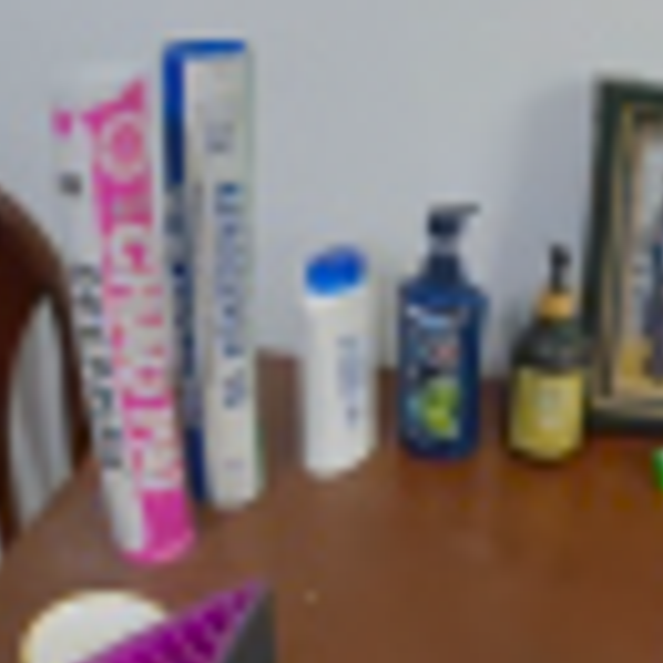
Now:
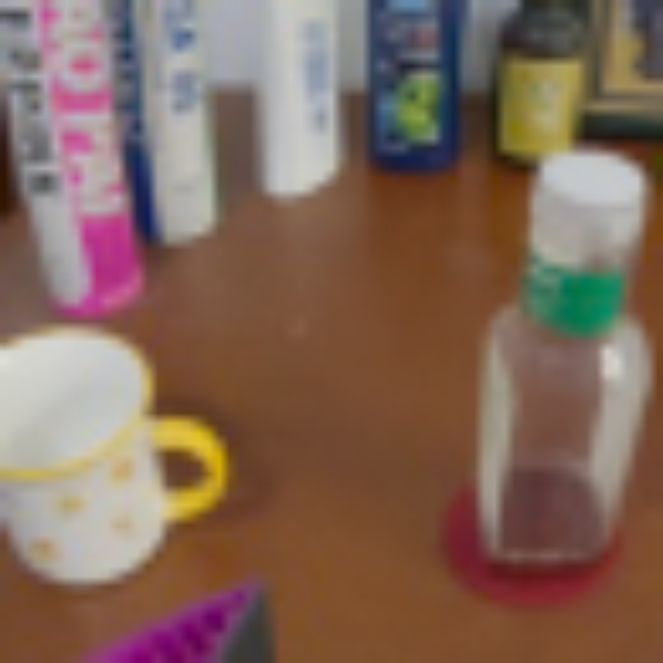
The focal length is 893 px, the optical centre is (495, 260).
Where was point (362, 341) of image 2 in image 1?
[365, 614]
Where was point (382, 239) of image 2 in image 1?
[405, 516]
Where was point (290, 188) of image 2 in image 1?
[327, 466]
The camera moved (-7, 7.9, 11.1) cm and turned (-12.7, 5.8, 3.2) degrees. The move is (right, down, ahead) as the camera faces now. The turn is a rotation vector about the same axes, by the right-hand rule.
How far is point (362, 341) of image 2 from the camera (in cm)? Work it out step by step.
In image 1: (365, 614)
Lens distortion: too large to triangulate
Depth ≈ 55.1 cm
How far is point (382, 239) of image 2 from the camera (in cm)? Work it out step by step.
In image 1: (405, 516)
Lens distortion: too large to triangulate
Depth ≈ 64.7 cm
